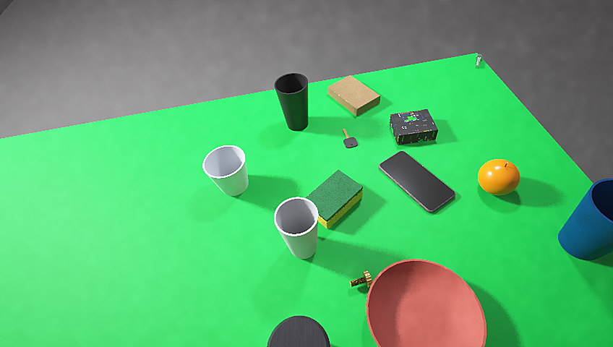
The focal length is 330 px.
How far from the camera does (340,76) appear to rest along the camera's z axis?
1886 millimetres

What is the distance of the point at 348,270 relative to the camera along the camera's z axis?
532mm

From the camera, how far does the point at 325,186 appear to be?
1.967 ft

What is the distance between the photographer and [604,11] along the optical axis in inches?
79.43

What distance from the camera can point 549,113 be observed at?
1.542m

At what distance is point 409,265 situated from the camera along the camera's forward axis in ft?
1.640

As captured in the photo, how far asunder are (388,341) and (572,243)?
0.319 metres

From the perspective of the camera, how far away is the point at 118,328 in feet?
1.680

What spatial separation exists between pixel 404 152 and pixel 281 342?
436 mm

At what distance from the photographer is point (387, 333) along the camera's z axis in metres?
0.460

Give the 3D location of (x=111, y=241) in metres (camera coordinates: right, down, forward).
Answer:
(-0.366, 0.128, 0.612)

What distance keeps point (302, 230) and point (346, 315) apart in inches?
6.05

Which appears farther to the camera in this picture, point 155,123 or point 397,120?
point 155,123

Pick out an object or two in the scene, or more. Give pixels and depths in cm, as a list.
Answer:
- sponge (335, 197): 58.3 cm
- box (413, 126): 67.5 cm
- bolt (362, 280): 50.4 cm
- key (349, 141): 70.4 cm

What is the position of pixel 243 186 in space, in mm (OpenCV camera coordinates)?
(-124, 25, 638)

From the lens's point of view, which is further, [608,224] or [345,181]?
[345,181]

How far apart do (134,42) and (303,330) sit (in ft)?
8.659

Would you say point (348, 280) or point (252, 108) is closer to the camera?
point (348, 280)
